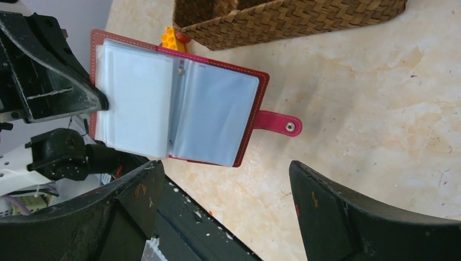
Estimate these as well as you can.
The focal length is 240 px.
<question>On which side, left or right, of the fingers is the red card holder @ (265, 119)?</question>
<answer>In this image, the red card holder @ (265, 119) sits on the gripper's right.</answer>
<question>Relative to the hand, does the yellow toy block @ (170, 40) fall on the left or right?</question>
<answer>To bring the tool in line with the yellow toy block @ (170, 40), nudge it left.</answer>
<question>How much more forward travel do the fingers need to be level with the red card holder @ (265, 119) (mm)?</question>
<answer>The approach-axis offset between the TCP and the red card holder @ (265, 119) is 74 mm.</answer>
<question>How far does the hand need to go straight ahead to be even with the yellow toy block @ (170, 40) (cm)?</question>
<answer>The forward offset of the yellow toy block @ (170, 40) from the gripper's fingertips along the gripper's axis is 29.7 cm.</answer>
